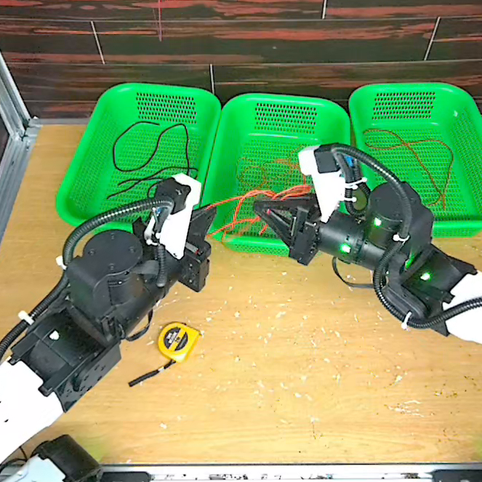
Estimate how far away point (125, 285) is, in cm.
51.8
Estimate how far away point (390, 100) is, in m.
1.177
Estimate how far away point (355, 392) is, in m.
0.852
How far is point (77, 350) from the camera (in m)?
0.518
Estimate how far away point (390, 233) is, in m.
0.584
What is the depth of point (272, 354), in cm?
89.2
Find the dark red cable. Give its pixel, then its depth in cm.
(443, 201), 106.6 cm
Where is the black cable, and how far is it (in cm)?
(187, 166), 113.4 cm
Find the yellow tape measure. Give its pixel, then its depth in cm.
(177, 341), 88.5 cm
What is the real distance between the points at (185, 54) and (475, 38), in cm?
59.2
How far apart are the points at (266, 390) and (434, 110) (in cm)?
70.5
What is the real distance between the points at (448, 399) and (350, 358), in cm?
16.2
